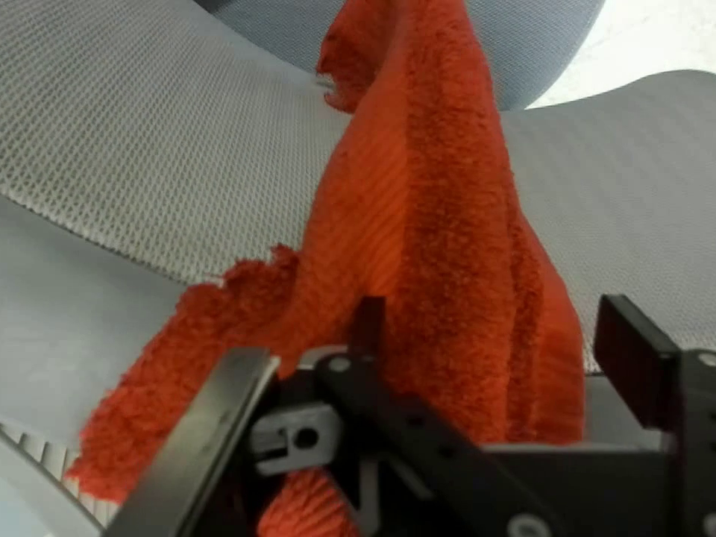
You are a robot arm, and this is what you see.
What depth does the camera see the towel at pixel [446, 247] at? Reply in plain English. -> Roughly 6 in from the viewpoint.
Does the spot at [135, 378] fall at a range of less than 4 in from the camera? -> no
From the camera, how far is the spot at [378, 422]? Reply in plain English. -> The spot at [378, 422] sits about 4 in away.
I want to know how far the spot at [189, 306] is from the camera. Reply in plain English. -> I'd say 6 in.
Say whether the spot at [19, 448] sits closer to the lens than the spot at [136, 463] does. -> no
